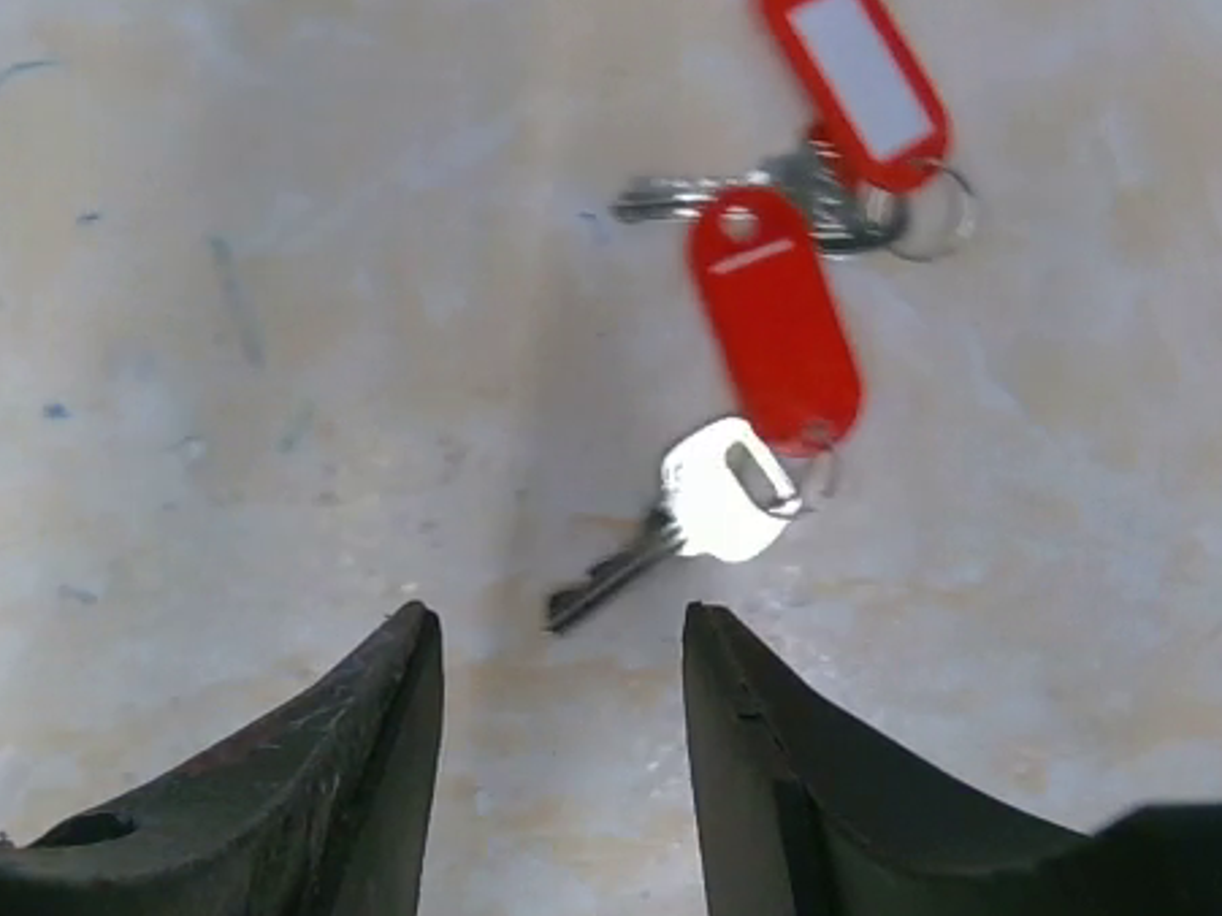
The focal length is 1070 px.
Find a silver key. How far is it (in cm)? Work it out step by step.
Pixel: (708, 510)
Edges: (551, 630), (772, 456)
Size in pixels = √((772 - 551)² + (630 - 456)²) = 281 px
Actual size ≈ 5.2 cm
Depth = focal length × actual size / size in pixels = 1070 × 5.2 / 281 = 19.8 cm
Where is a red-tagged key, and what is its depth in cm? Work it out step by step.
Pixel: (754, 264)
Edges: (730, 190), (820, 455)
Size in pixels = √((820 - 730)² + (455 - 190)²) = 280 px
Actual size ≈ 5.0 cm
Depth = focal length × actual size / size in pixels = 1070 × 5.0 / 280 = 19.1 cm
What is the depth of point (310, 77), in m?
0.187
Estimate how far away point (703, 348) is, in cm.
19.3
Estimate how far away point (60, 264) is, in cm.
19.0
